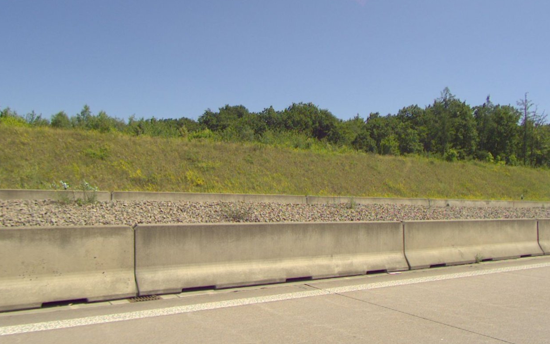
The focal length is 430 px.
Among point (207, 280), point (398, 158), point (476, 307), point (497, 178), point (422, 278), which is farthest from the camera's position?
point (497, 178)

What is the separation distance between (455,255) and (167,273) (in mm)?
7351

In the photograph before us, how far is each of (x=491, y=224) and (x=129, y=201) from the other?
941 cm

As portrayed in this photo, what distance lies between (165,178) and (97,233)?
27303 mm

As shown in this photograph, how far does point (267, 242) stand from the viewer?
305 inches

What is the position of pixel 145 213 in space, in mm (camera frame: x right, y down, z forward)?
(-2590, 793, 8451)

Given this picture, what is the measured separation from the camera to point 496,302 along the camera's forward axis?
6551 mm

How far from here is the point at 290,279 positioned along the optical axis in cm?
774

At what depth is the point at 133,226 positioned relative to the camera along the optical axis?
637 centimetres

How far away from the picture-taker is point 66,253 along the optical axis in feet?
18.9

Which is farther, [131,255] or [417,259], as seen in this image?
[417,259]

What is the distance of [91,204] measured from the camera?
28.5 feet

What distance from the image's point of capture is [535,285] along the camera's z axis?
7991mm

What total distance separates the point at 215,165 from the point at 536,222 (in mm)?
27269

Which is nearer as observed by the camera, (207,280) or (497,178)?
(207,280)

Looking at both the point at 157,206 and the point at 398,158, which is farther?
the point at 398,158

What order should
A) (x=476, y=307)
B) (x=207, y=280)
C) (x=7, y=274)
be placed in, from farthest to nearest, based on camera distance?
(x=207, y=280)
(x=476, y=307)
(x=7, y=274)

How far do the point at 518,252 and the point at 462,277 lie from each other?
516 cm

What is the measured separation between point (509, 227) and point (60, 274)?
1168 centimetres

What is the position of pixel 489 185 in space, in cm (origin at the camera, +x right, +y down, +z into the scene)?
(2822, 173, 6029)

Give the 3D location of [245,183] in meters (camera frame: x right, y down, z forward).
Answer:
(-2.58, 0.92, 36.67)

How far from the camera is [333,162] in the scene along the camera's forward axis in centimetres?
4772

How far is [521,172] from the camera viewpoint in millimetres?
71480
